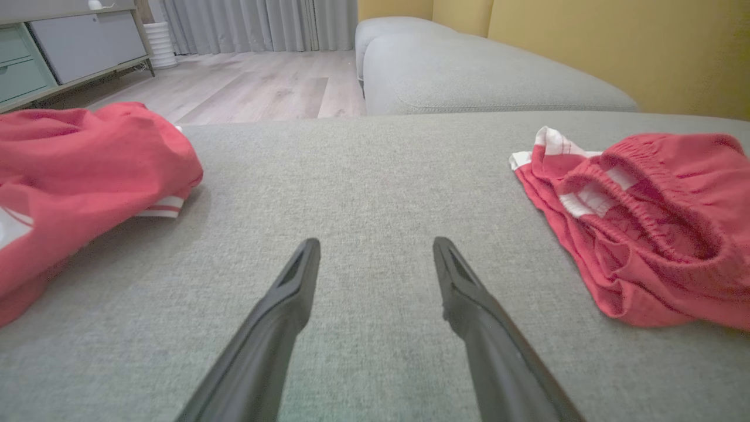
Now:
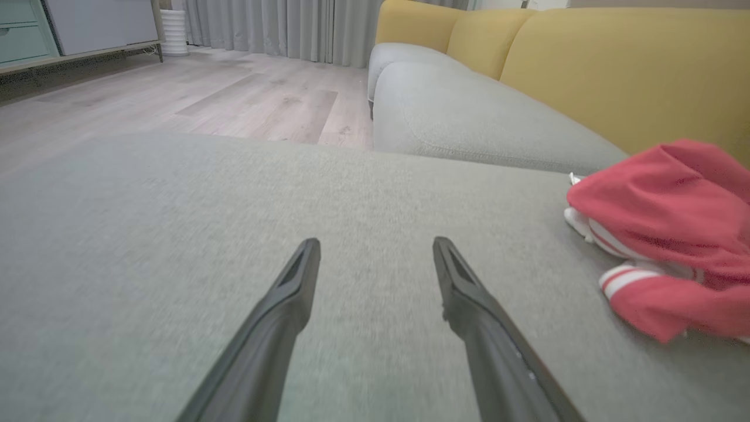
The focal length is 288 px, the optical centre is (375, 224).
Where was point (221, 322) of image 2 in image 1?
[235, 247]
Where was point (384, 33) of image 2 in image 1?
[365, 10]
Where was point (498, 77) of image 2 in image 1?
[485, 35]
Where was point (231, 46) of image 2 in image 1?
[217, 49]
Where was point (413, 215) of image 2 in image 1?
[392, 156]
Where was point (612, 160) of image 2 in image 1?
[600, 94]
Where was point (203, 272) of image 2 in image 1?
[216, 217]
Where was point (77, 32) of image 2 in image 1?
[69, 60]
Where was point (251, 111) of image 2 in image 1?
[246, 109]
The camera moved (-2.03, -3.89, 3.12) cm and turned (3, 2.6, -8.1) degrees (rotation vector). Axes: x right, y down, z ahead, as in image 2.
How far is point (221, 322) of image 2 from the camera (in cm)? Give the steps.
Match in image 1: (235, 247)
Lens distortion: small
Corrected for the turn = (235, 247) rotated by (-3, -2.6, 8.1) degrees = (215, 241)
Shift in y = 241 - 322 = -81 px
Pixels from centre = 241 - 224 = 17 px
Depth = (focal length * move down - pixels from centre * move ahead) / shift = (288 * (-3.89) - 17 * 3.12) / (-81) = (-1120.32 - 53.04) / (-81) = -1173.36 / (-81) = 14.5 cm
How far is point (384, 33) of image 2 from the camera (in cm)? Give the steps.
Match in image 1: (365, 10)
Lens distortion: small
Corrected for the turn = (365, 10) rotated by (-3, -2.6, 8.1) degrees = (381, 32)
Shift in x = 381 - 384 = -3 px, too small to triangulate
Estimated depth: about 238.7 cm
